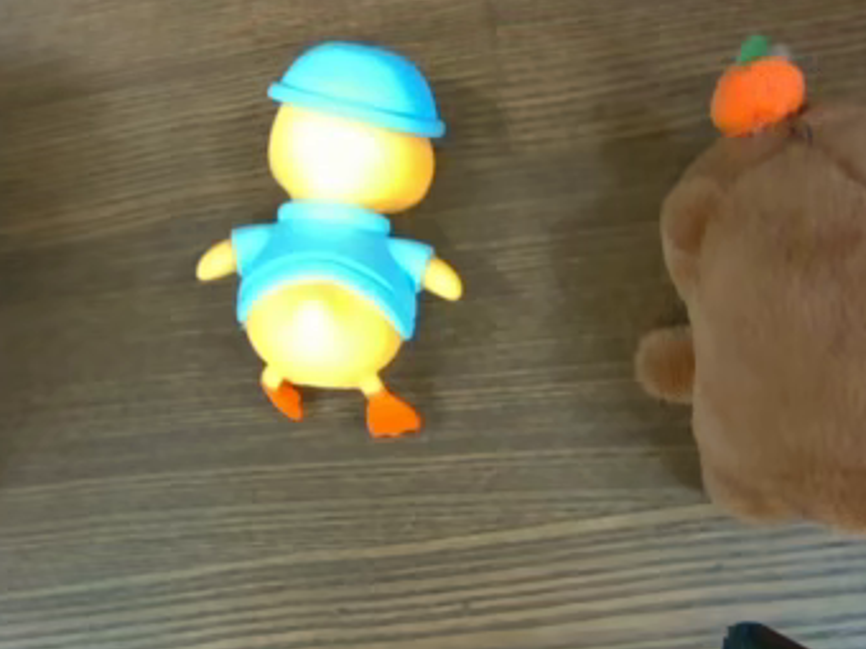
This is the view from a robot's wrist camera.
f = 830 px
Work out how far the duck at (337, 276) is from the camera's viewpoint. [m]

0.228 m

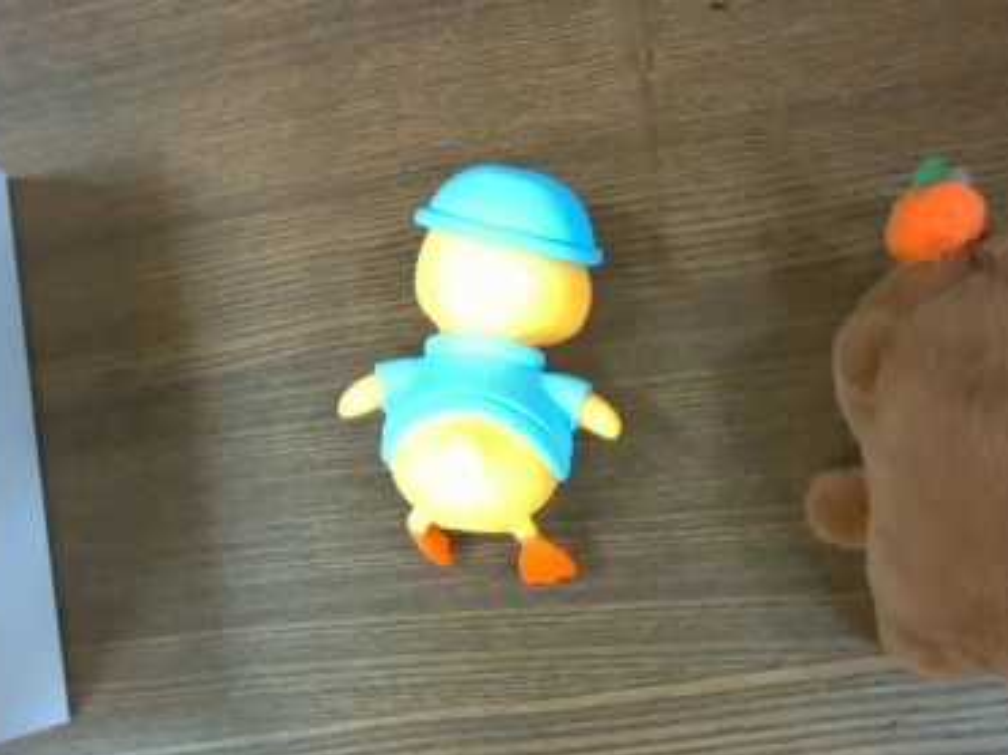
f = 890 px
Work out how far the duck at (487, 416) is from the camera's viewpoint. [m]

0.228 m

